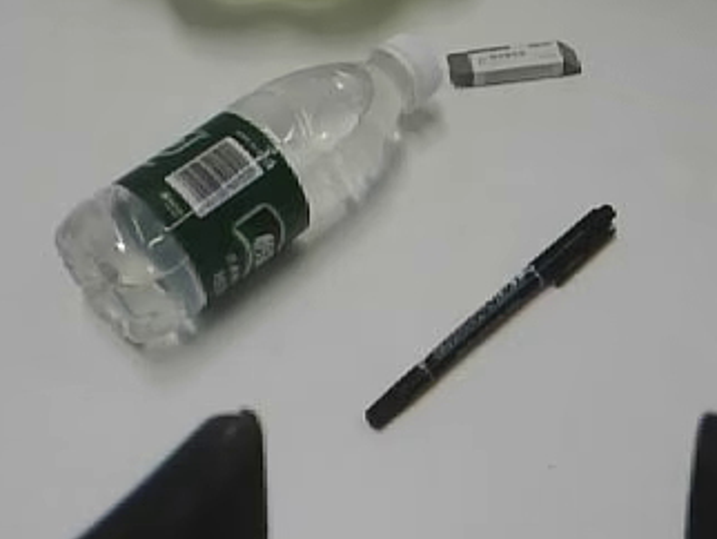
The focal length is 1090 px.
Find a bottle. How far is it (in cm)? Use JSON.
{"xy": [279, 165], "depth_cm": 41.4}
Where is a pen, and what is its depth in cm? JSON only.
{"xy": [551, 270], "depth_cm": 43.8}
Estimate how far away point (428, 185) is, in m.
0.475
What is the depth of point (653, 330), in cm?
42.8
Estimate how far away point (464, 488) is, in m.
0.383
